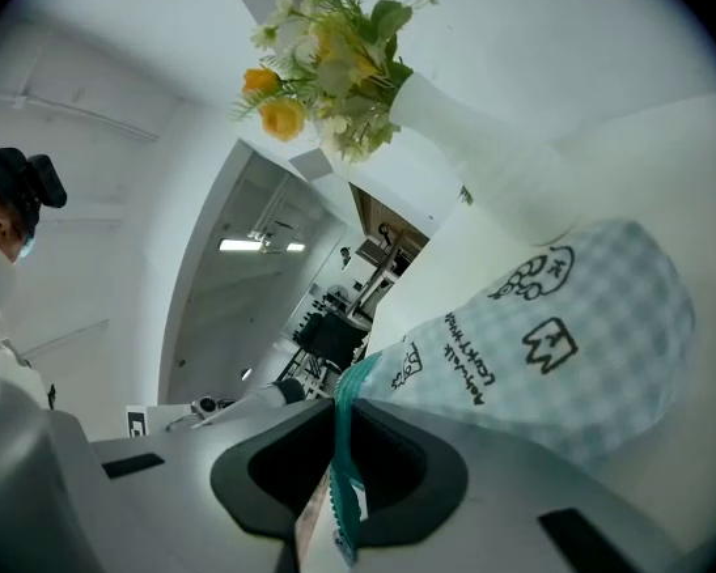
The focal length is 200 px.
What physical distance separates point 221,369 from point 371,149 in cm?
534.1

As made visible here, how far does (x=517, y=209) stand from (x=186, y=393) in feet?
16.505

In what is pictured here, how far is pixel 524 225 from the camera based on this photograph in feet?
0.522

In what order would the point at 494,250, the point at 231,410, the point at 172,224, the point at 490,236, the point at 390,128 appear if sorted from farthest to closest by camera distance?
the point at 172,224 > the point at 490,236 > the point at 494,250 > the point at 390,128 > the point at 231,410

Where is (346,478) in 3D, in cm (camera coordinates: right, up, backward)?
(-0.5, -11.1, -8.5)

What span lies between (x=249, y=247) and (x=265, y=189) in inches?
42.04

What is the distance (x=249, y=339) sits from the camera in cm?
453.8

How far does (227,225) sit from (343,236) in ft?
8.003

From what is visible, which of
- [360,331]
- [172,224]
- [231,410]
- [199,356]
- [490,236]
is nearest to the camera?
[231,410]

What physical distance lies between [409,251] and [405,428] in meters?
3.256

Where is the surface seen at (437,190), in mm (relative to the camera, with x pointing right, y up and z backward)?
(430, 520, -983)

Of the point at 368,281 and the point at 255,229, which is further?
the point at 255,229

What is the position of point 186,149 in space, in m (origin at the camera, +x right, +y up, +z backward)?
(-1.358, 1.146, -1.110)

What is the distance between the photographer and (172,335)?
1.538 m

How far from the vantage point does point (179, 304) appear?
1.479 metres

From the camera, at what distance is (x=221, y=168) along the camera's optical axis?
1154 mm

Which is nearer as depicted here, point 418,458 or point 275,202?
point 418,458

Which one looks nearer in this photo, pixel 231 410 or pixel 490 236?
pixel 231 410

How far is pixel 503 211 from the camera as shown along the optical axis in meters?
0.161

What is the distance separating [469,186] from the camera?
0.566 feet

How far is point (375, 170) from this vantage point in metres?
1.010

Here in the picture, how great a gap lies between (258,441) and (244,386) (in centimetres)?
537.8

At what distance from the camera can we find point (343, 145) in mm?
253
